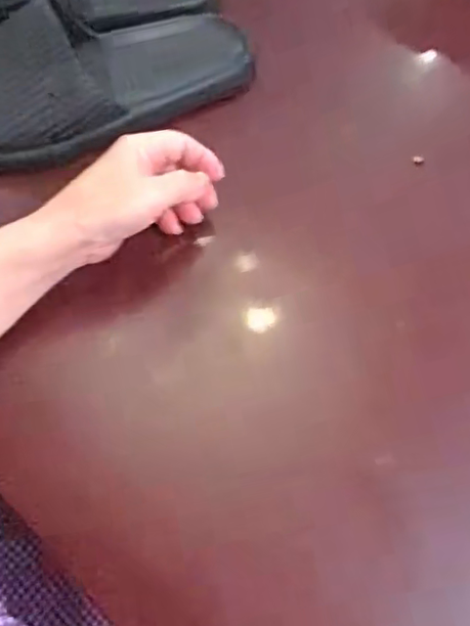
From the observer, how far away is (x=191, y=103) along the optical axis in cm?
51.5

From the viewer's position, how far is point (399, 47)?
2.345ft

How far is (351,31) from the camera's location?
697 mm

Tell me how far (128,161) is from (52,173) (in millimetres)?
121

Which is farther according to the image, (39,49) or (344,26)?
(344,26)

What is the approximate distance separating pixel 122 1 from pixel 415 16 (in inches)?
14.34

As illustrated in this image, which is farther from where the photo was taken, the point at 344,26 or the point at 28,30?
the point at 344,26

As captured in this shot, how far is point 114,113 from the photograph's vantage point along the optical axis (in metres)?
0.47

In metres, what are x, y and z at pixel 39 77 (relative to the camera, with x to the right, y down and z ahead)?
(-0.155, -0.188, 0.458)

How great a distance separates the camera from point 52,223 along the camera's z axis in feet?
1.21

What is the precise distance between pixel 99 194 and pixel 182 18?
0.25 m

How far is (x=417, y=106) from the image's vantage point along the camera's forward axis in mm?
742

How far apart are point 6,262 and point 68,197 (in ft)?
0.18

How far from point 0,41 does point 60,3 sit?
0.06 meters

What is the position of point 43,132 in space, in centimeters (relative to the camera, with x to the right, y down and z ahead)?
(-15.3, -14.5, 46.2)

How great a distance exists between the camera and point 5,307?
377 mm

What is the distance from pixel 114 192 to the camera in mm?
378

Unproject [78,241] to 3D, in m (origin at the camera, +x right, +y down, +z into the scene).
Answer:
(-0.100, -0.046, 0.373)

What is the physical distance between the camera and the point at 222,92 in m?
0.51

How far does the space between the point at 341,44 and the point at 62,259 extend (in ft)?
1.61
